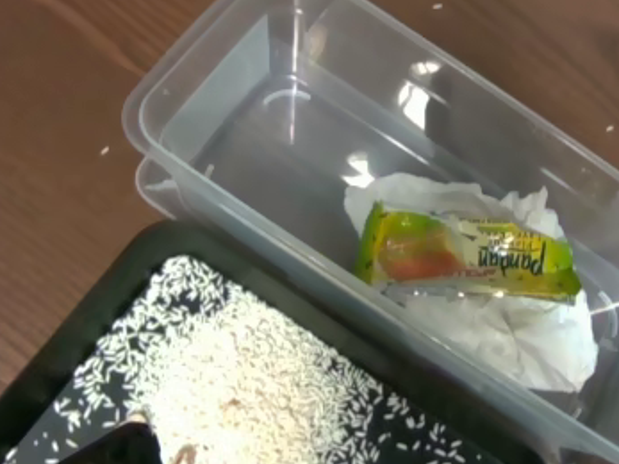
**Question:** distance from the point at <9, 361> to the point at <195, 286> in millimeters? Number only.
**Answer:** 105

**Question:** If I drew a straight line from the point at <457, 373> to the point at <188, 388>, how long would it be in millimeters? Number only.
**Answer:** 155

**Question:** If I'm looking through this camera, how far away is the point at <138, 343> in millimeters? Number only.
**Answer:** 351

**Question:** distance camera the point at <9, 361>
[millimeters] Number only.
**Answer:** 345

**Question:** How far does the point at <272, 170> sit from the point at <138, 343> in millimeters? Number only.
**Answer:** 133

**Question:** Tell me the distance from the viewpoint to the point at <272, 170>. [millimeters] Number only.
**Answer:** 388

**Question:** Less than 700 millimetres between the lens and the point at <188, 388>? True or false?
**Answer:** True

**Question:** Let me know the depth of the point at <557, 306>. [millimeters] Number only.
**Answer:** 338

